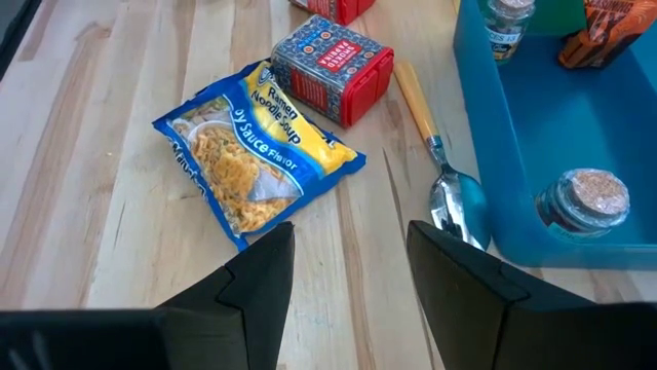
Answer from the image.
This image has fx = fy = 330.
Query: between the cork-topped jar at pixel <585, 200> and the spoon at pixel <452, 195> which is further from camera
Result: The spoon.
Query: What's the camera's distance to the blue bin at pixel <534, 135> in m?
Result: About 0.278 m.
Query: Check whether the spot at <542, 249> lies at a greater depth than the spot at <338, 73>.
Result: Nope.
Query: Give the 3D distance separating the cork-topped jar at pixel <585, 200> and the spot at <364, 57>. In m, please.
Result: About 0.178 m.
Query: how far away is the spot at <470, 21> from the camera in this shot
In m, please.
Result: About 0.271 m.
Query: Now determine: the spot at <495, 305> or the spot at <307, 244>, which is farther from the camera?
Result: The spot at <307, 244>.
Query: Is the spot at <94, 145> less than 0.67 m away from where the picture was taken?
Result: Yep.
